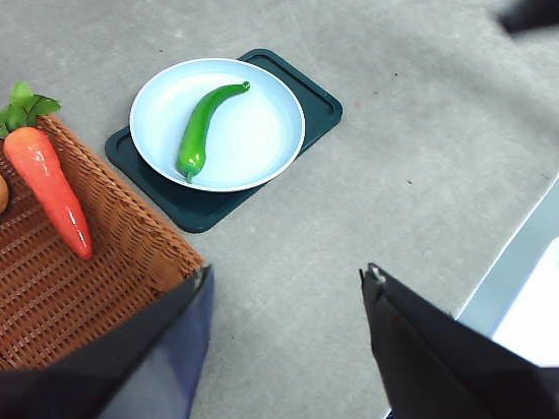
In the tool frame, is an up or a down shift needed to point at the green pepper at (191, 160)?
Go down.
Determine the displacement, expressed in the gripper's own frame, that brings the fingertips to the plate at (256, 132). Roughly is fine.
Move the gripper 4 cm to the left, 6 cm down and 44 cm forward.
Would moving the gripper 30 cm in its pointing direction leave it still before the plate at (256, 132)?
Yes.
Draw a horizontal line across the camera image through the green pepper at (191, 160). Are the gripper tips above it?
No.
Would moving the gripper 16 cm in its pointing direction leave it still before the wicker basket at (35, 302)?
Yes.
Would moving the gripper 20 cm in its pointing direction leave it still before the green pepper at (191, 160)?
Yes.
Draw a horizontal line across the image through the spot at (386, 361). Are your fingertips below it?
No.
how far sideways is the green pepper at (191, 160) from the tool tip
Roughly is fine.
Estimate: 11 cm to the left.
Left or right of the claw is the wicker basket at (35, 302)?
Looks like left.
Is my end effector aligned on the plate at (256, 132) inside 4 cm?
No.
